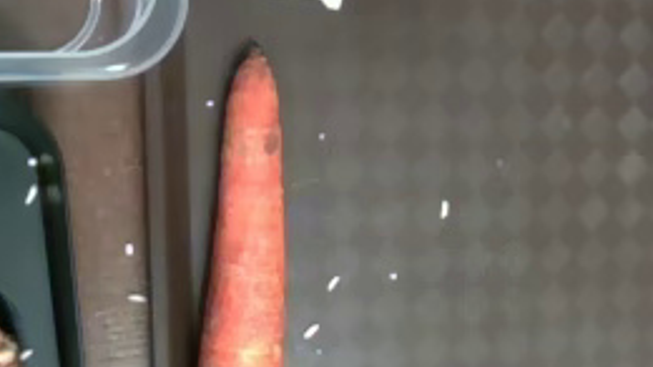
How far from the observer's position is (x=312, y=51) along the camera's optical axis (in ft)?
0.99

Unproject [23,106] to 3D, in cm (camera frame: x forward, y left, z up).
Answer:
(27.6, 9.8, 2.4)

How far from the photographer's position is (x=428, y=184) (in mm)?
313

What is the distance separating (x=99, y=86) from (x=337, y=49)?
8.4 cm

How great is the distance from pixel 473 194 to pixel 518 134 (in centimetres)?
3.0

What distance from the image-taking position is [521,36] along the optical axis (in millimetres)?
322

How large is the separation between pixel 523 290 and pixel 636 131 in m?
0.08

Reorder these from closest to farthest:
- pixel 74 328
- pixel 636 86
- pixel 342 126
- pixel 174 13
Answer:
pixel 174 13 < pixel 74 328 < pixel 342 126 < pixel 636 86

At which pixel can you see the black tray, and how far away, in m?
(48,235), 0.277 m

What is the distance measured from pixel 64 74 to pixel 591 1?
0.22 metres

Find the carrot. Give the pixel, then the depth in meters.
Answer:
[244, 265], 0.277 meters

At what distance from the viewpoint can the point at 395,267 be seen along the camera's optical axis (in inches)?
12.17

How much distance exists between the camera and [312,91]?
301 mm

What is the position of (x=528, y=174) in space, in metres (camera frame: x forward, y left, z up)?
(0.324, -0.081, 0.003)

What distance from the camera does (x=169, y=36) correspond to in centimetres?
20.1

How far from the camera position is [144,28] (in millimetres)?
198

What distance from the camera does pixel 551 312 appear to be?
327 mm

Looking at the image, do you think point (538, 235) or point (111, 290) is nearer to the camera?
point (111, 290)

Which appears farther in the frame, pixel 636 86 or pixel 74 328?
pixel 636 86

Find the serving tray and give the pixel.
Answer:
(611, 338)
